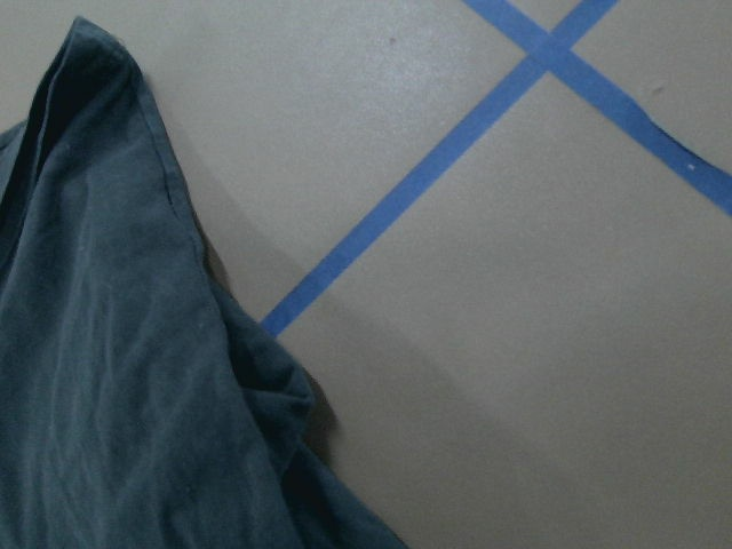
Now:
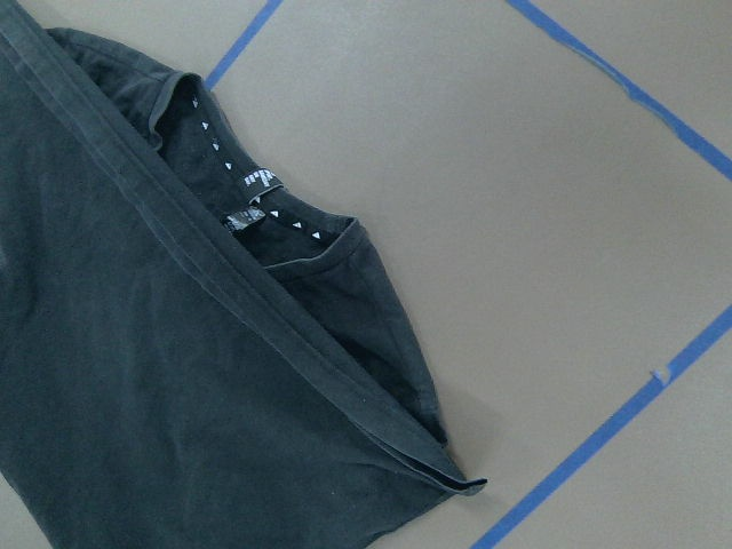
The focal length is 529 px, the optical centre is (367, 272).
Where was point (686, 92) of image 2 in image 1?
out of view
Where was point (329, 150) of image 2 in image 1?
out of view
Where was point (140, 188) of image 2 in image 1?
out of view
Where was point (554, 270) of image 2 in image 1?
out of view
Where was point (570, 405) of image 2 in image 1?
out of view
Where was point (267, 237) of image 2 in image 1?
out of view
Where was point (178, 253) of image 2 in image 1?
out of view
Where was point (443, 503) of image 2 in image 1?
out of view
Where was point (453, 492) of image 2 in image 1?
out of view
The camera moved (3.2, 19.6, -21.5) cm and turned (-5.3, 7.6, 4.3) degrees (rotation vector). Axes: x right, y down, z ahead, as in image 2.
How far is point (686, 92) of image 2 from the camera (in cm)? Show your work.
Match in image 1: out of view, so can't triangulate
Depth by eye ≈ 34.6 cm
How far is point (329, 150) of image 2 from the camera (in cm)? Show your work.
Match in image 1: out of view, so can't triangulate
Depth by eye ≈ 40.3 cm
